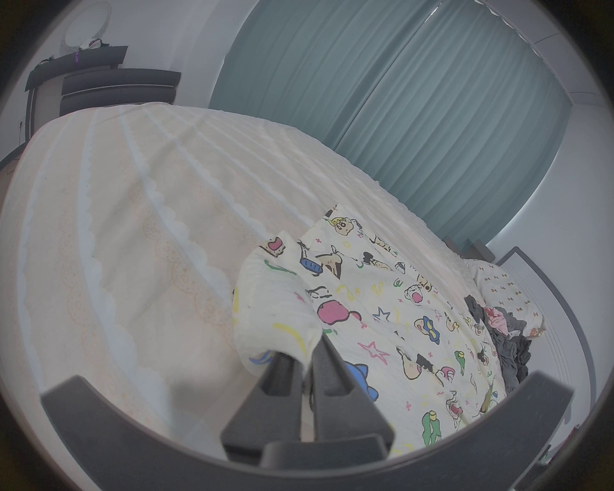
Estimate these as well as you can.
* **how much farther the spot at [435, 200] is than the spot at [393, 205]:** 47.4 cm.
